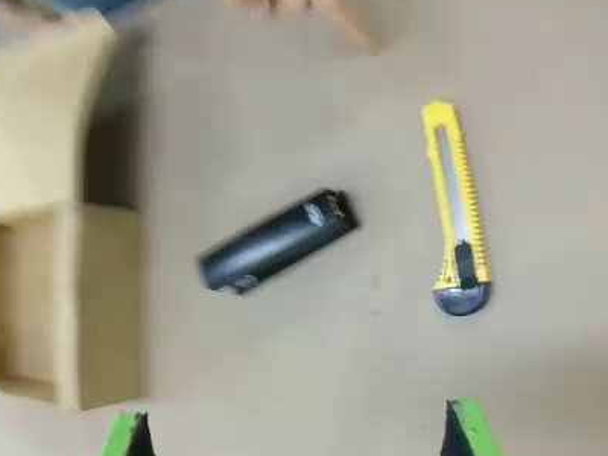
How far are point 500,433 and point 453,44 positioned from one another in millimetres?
277

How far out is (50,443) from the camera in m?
0.558

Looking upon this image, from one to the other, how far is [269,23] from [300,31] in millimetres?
33

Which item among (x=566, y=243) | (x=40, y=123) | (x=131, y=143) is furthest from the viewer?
(x=131, y=143)

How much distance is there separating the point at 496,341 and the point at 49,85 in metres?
0.459

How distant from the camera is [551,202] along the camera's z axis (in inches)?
13.36

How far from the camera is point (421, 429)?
1.206 ft

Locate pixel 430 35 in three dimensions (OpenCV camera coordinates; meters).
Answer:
(0.096, -0.144, 0.388)

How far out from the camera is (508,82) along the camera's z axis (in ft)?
1.174

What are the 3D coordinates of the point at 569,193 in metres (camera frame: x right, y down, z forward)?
(0.175, -0.024, 0.334)

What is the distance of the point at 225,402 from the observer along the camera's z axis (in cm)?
44.8

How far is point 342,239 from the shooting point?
1.344 ft

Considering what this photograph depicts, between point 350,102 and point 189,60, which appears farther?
point 189,60

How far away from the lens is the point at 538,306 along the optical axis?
33.7 centimetres

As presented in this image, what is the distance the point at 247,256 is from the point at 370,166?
0.368 feet

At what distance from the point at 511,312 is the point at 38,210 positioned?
0.412 metres

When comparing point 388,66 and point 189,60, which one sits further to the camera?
point 189,60

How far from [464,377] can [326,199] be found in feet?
0.513

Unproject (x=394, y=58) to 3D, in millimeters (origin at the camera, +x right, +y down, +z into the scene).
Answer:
(69, -129, 402)

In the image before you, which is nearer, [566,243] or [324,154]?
[566,243]

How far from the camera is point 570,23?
33.8cm

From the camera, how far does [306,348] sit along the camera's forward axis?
417mm

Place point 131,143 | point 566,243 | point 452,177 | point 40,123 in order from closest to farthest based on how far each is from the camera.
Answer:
point 566,243 → point 452,177 → point 40,123 → point 131,143
